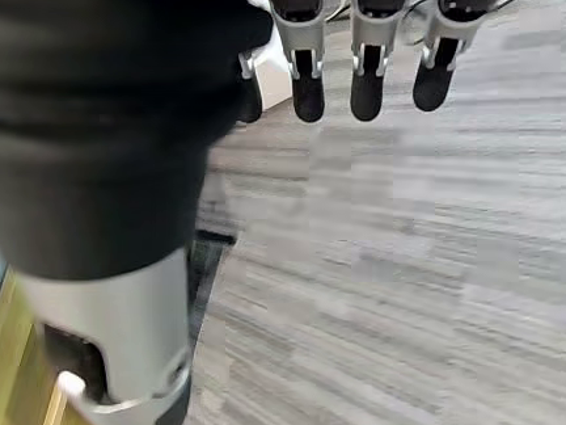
(1) What's the depth of point <236, 190> in this frame? Reply in plain English.
Solution: Its depth is about 1070 millimeters.
(2) Measure how much further back point <295, 41> is relative to point <139, 322>. Reply in plain English.
Solution: Just about 61 millimeters.
(3) Compute the depth of point <474, 268> in camera coordinates. Reply in plain English.
Solution: The depth is 621 millimeters.
(4) camera to point <532, 40> distance pls
Reply in plain English.
Solution: Somewhere near 649 millimeters.
